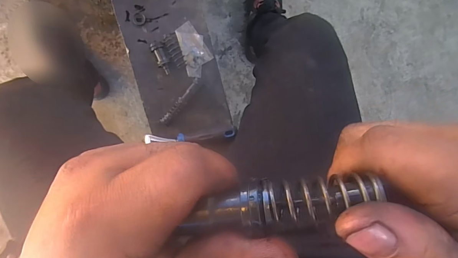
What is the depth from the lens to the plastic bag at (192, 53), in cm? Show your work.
Edge pixels: (184, 22), (200, 77)
Physical span across the view: about 9.2 cm
Span in pixels = sqrt((200 - 184)^2 + (77 - 22)^2) = 57 px
Focal length: about 290 px
Depth = focal length * physical span / span in pixels = 290 * 9.2 / 57 = 46.8 cm
